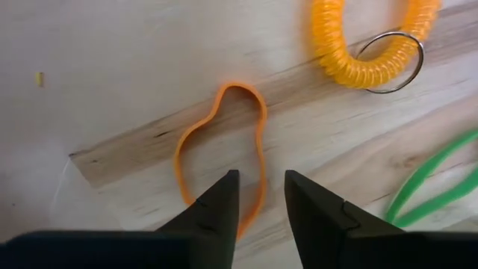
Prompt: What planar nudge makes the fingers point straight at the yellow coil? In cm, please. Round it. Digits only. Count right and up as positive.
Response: [3, 5]

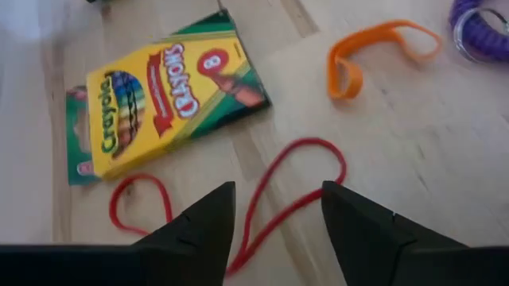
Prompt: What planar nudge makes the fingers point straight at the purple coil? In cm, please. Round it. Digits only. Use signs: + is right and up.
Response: [9, 6]

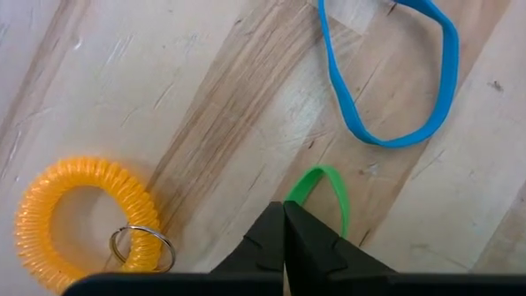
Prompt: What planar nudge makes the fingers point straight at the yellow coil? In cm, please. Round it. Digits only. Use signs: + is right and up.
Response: [-7, 2]

